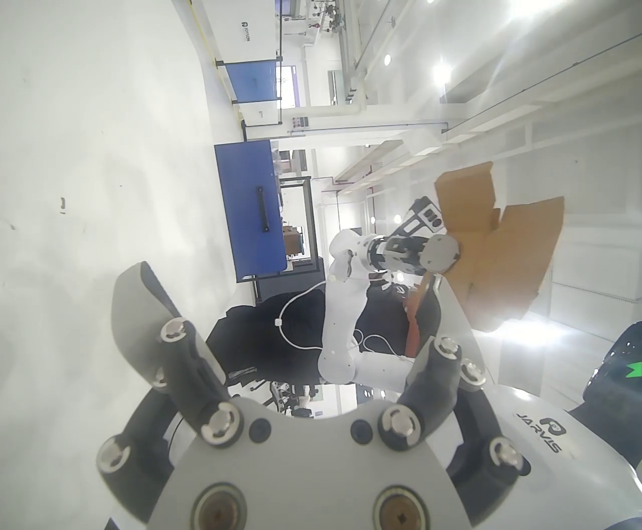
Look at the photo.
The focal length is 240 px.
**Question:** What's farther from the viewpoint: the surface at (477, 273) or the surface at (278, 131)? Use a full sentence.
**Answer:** Comparing the surface at (278, 131) and the surface at (477, 273), the more distant object is the surface at (278, 131).

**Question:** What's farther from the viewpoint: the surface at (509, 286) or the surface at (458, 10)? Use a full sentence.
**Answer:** Comparing the surface at (458, 10) and the surface at (509, 286), the more distant object is the surface at (458, 10).

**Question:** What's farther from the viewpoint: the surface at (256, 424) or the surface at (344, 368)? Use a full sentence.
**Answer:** Comparing the surface at (344, 368) and the surface at (256, 424), the more distant object is the surface at (344, 368).

